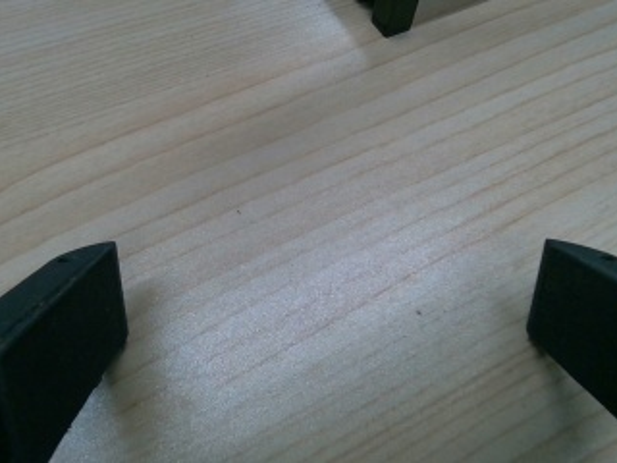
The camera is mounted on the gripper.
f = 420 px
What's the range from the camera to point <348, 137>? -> 6.0 inches
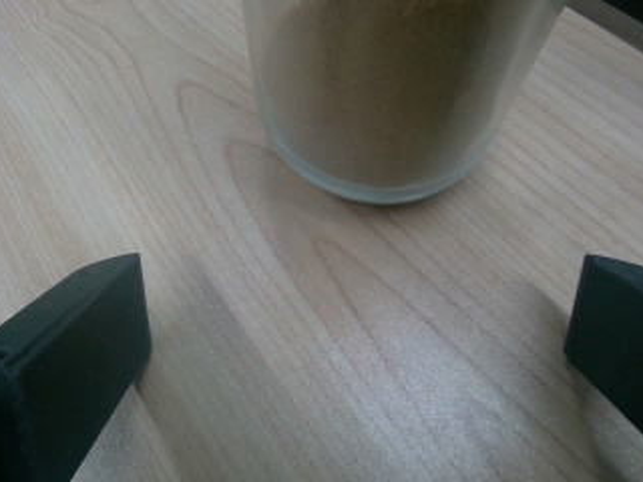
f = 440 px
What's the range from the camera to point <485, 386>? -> 4.6 inches
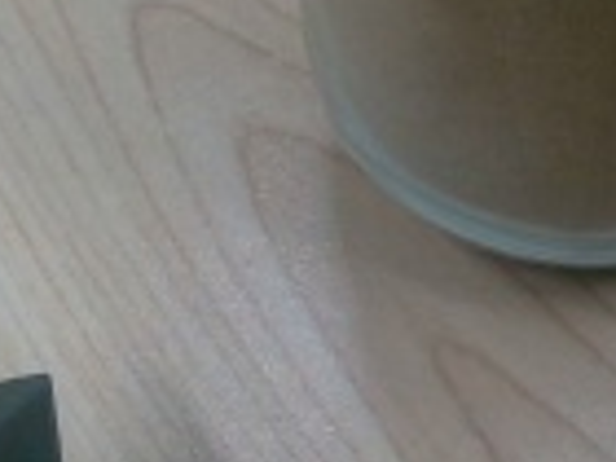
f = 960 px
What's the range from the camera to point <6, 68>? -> 6.9 inches
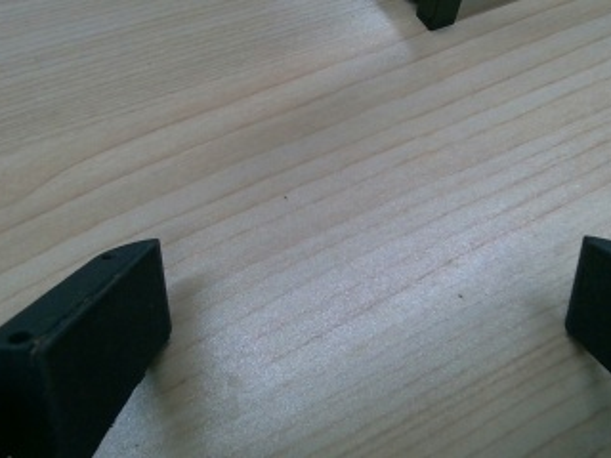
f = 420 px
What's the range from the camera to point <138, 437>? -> 4.0 inches
